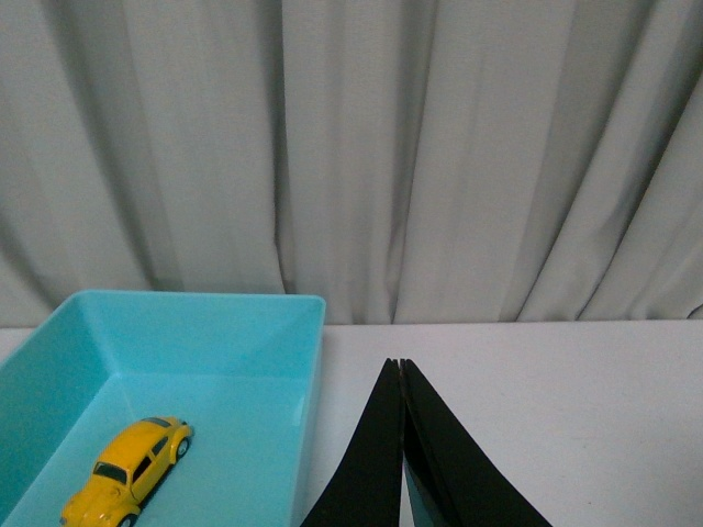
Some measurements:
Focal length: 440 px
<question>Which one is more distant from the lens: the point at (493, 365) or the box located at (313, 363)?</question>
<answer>the point at (493, 365)</answer>
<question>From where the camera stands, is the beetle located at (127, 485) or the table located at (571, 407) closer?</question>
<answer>the beetle</answer>
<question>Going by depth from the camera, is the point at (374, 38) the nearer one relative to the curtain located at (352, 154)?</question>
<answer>yes</answer>
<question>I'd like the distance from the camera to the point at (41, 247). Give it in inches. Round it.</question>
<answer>approx. 19 in</answer>
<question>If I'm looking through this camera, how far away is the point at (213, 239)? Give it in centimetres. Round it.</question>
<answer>approx. 45 cm</answer>
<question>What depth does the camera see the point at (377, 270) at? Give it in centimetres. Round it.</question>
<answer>approx. 49 cm</answer>
